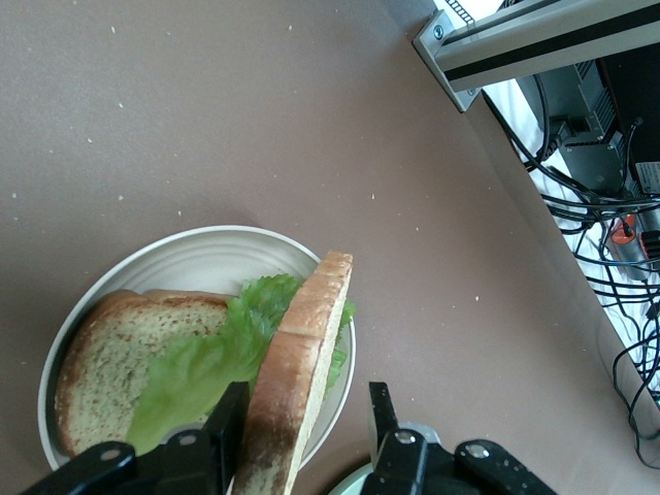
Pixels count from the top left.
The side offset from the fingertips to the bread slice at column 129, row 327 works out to 10 centimetres left.
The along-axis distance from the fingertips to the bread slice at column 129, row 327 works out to 5 centimetres.
